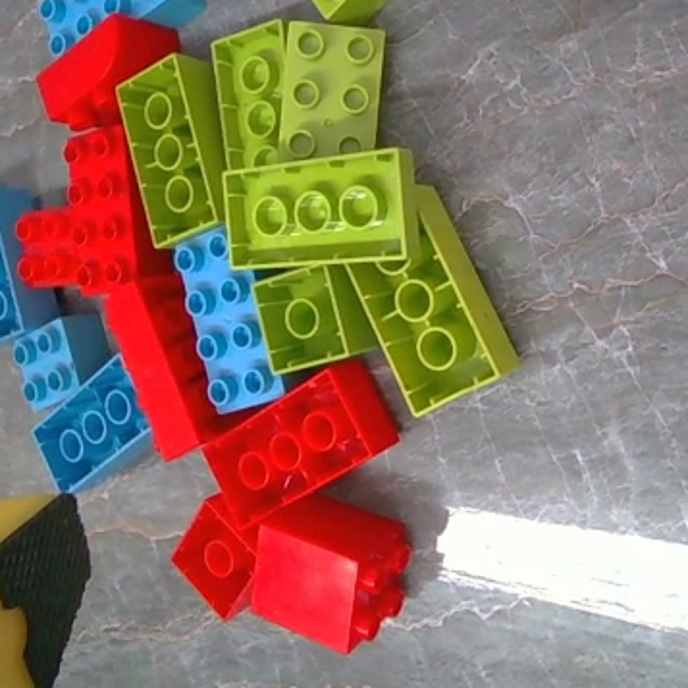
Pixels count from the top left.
To avoid the blue brick located at [6, 309], the gripper should sidestep right.
Moving the green brick located at [430, 311] over to the blue brick located at [6, 309] requires a horizontal shift in the frame to the left.
